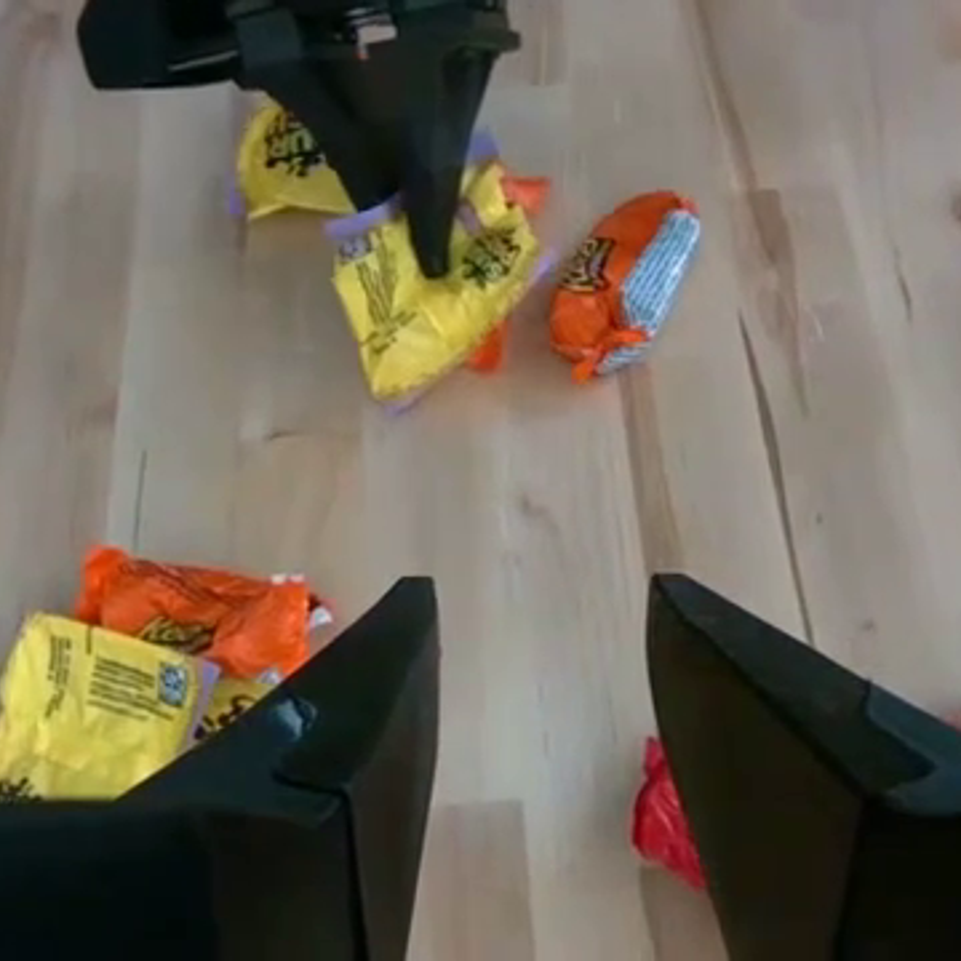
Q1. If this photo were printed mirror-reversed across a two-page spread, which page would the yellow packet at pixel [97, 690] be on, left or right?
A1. Right

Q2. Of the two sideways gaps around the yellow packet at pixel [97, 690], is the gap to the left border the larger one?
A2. No

